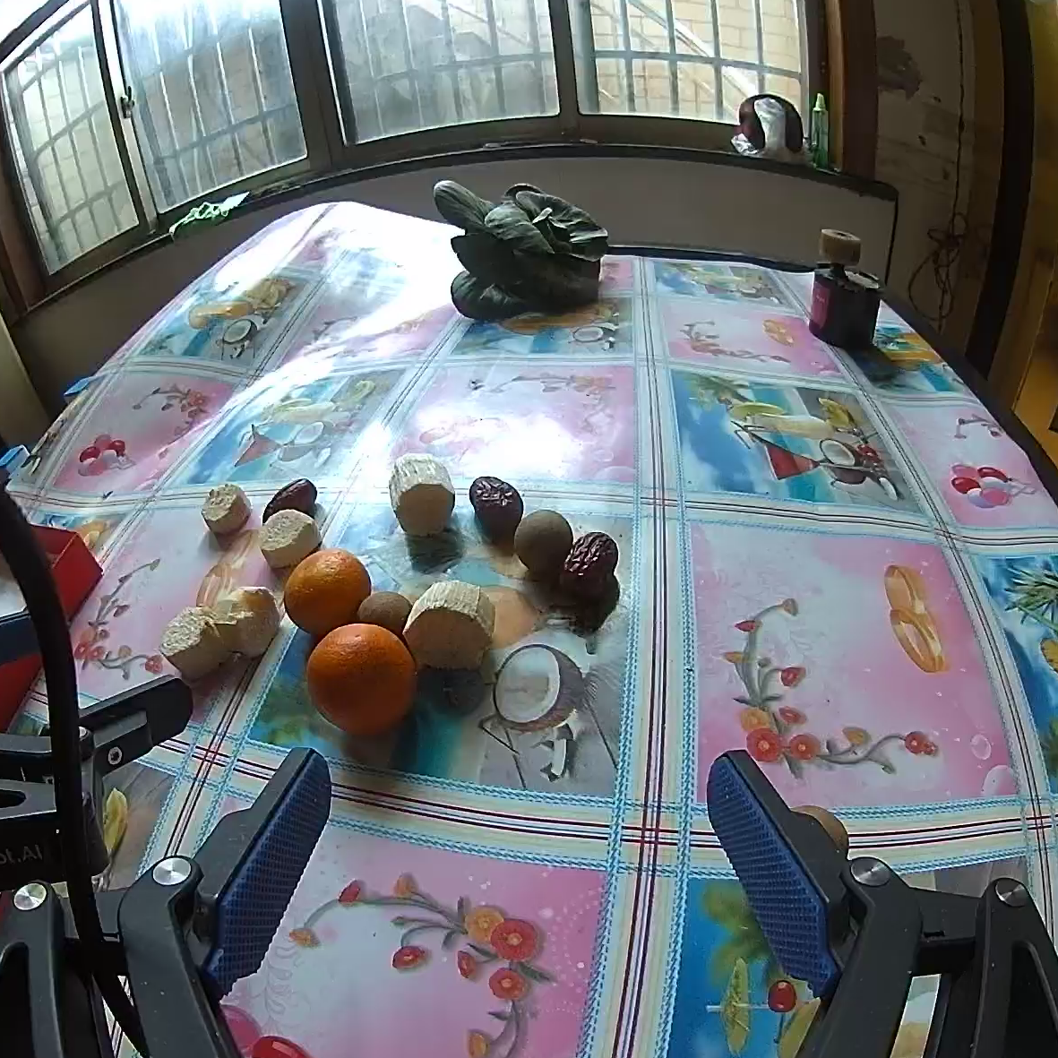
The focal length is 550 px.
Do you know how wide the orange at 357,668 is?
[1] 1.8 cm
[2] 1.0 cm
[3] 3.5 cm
3
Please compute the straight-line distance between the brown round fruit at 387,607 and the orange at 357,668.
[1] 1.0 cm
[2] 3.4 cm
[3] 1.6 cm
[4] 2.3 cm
2
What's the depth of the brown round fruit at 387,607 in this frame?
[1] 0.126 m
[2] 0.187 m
2
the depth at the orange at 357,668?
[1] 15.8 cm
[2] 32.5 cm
1
